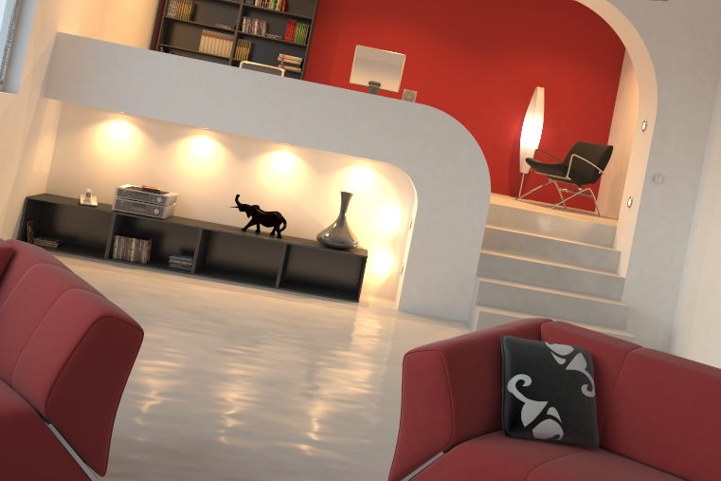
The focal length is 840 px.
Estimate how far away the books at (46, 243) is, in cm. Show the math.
Edges: (34, 240), (61, 244)
Physical size ~ 23.0 cm
Apparent size = sqrt((61 - 34)**2 + (244 - 240)**2) = 27 px
Distance = focal length * physical size / apparent size = 840 * 23.0 / 27 = 715.6 cm
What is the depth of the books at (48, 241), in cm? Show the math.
Edges: (33, 240), (61, 244)
Physical size ~ 22.7 cm
Apparent size = sqrt((61 - 33)**2 + (244 - 240)**2) = 28 px
Distance = focal length * physical size / apparent size = 840 * 22.7 / 28 = 681.0 cm
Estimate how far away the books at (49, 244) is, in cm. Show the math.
Edges: (33, 243), (60, 245)
Physical size ~ 22.1 cm
Apparent size = sqrt((60 - 33)**2 + (245 - 243)**2) = 27 px
Distance = focal length * physical size / apparent size = 840 * 22.1 / 27 = 687.6 cm
